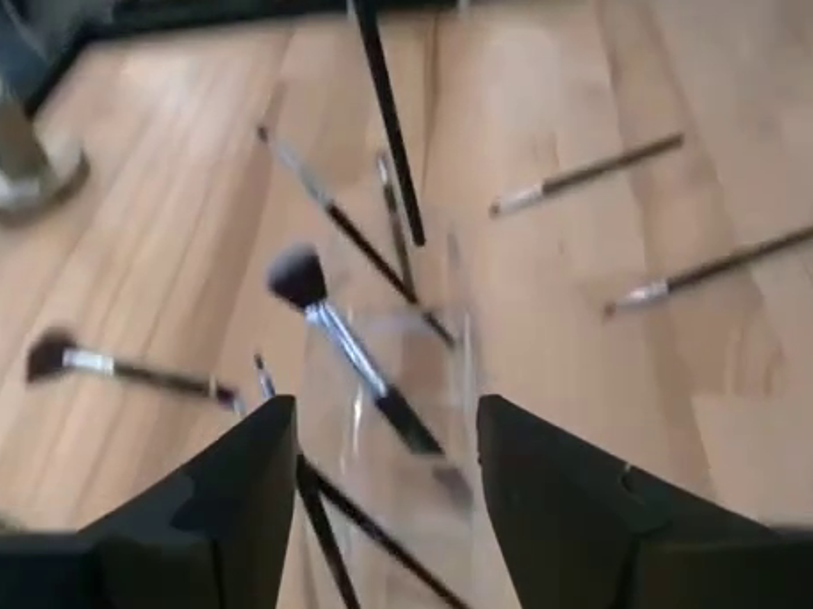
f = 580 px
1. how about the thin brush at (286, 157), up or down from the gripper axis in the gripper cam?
Move the hand up.
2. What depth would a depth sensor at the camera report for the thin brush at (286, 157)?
45.1 centimeters, roughly.
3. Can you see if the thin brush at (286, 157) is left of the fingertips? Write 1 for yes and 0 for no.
1
